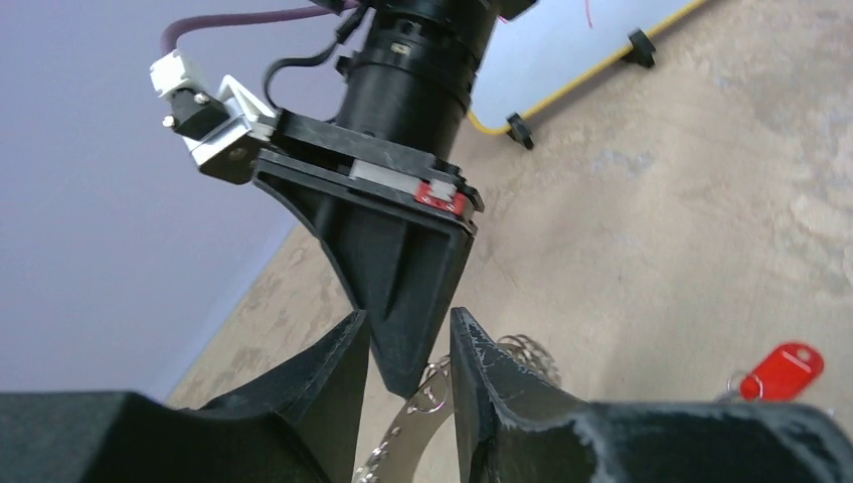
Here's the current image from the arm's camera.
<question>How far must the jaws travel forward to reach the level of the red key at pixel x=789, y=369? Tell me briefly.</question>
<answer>2.9 cm ahead.</answer>
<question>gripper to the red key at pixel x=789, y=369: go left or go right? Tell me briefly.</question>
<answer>Right, judging by the image.</answer>
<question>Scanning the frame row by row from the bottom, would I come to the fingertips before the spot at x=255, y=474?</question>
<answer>No.</answer>
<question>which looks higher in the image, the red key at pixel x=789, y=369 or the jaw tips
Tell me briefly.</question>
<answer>In the image, the jaw tips appear higher than the red key at pixel x=789, y=369.</answer>
